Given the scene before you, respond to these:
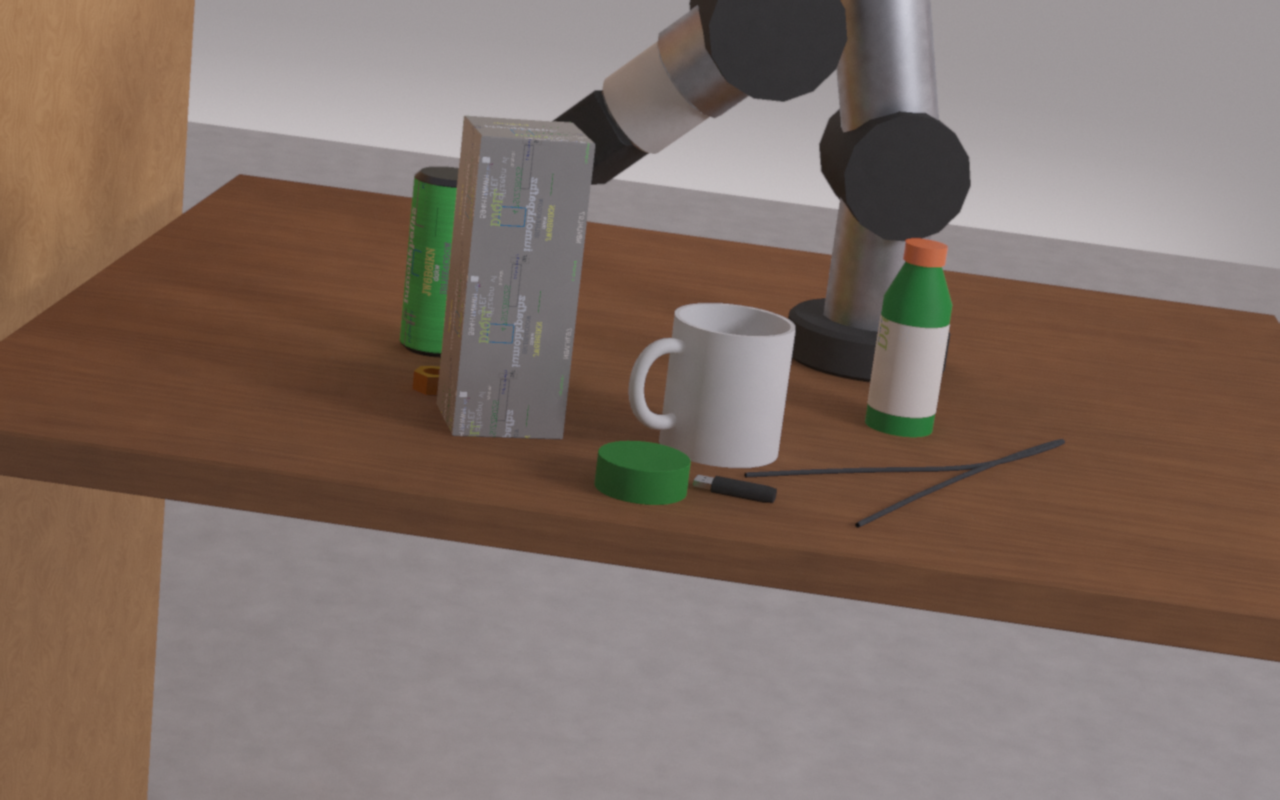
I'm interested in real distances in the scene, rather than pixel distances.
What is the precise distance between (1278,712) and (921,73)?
180.0 centimetres

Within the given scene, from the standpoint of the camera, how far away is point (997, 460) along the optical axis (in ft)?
5.39

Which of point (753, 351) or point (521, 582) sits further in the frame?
point (521, 582)

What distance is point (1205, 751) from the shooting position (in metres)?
3.14

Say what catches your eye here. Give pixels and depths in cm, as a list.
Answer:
- box (514, 277): 154.4 cm
- cylinder (642, 472): 147.5 cm

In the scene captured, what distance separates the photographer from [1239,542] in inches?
60.86

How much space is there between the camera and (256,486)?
57.77 inches

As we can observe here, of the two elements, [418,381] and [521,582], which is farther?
[521,582]

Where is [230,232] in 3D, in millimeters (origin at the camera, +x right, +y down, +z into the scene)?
(-352, -144, 2030)

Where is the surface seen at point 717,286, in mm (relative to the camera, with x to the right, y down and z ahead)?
(67, -98, 2046)

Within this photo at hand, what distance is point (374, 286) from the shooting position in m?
1.91

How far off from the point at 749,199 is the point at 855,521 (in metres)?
4.76

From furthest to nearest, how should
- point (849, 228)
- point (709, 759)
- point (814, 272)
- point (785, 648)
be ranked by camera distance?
1. point (785, 648)
2. point (709, 759)
3. point (814, 272)
4. point (849, 228)

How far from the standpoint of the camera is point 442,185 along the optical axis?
169.8 centimetres

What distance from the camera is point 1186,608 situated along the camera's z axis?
142.6cm

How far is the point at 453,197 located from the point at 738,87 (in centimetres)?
22.3

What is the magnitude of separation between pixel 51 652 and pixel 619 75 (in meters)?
0.76

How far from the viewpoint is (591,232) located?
2188mm
